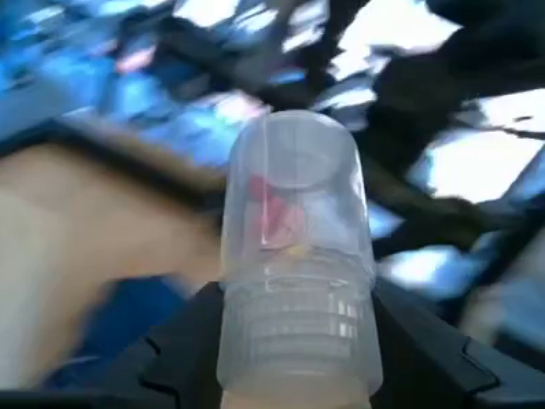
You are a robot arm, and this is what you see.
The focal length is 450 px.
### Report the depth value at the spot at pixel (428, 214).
Roughly 29.8 cm

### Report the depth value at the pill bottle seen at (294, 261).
Roughly 8.9 cm

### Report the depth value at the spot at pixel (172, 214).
Roughly 71.2 cm

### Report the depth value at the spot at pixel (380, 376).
Roughly 8.5 cm

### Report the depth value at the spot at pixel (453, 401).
Roughly 6.1 cm

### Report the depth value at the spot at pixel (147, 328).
Roughly 39.6 cm

